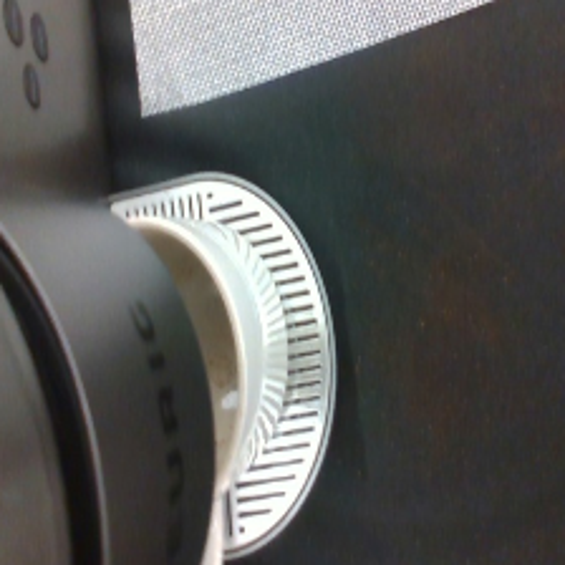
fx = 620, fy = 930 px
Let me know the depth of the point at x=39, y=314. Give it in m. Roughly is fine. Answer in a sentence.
The distance between the lens and the point at x=39, y=314 is 0.13 meters.
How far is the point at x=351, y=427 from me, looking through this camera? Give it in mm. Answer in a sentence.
Relative to the camera, the point at x=351, y=427 sits at a depth of 371 millimeters.
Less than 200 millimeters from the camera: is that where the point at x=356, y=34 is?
nope
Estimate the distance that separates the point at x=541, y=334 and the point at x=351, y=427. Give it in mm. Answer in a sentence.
The segment joining the point at x=541, y=334 and the point at x=351, y=427 has a length of 113 millimeters.
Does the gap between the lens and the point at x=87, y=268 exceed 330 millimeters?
nope
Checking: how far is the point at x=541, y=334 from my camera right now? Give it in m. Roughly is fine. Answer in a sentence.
Relative to the camera, the point at x=541, y=334 sits at a depth of 0.35 meters.
